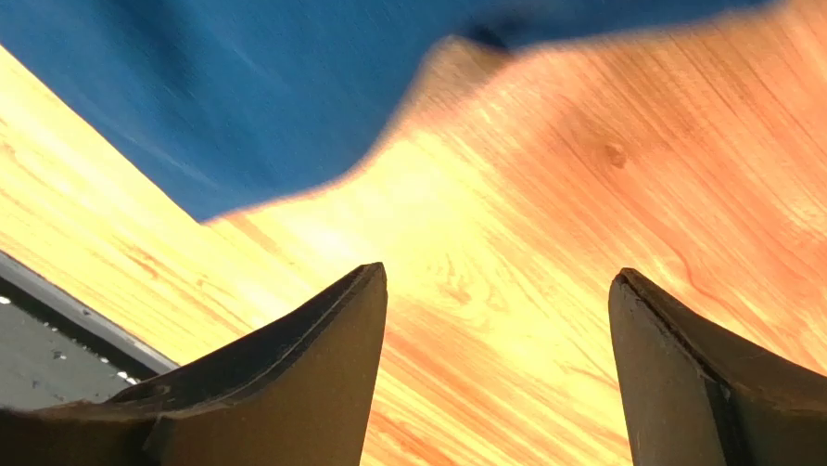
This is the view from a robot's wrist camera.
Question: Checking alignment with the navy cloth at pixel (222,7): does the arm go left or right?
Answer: left

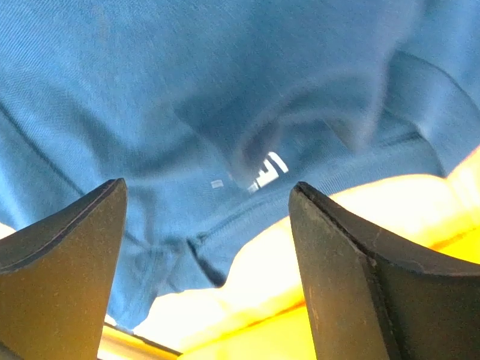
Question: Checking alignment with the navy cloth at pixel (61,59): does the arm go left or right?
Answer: left

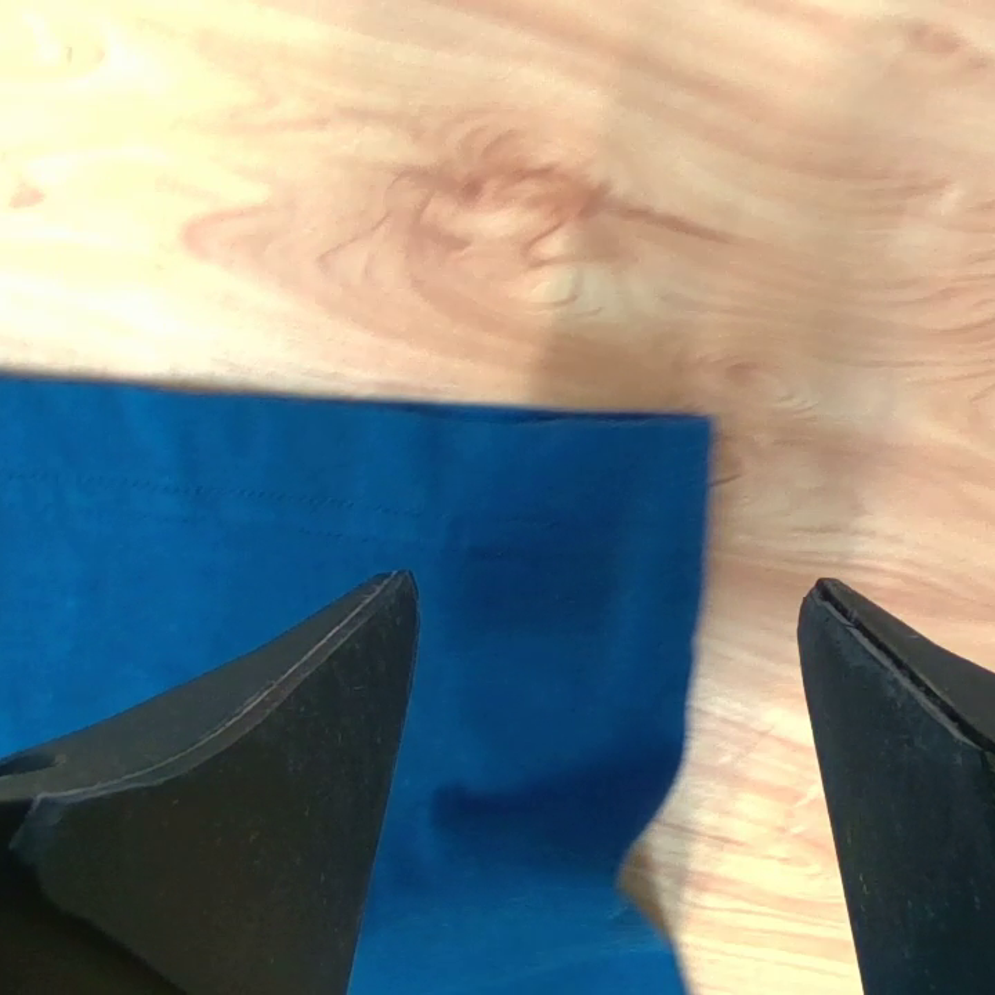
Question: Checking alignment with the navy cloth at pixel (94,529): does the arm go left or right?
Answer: left

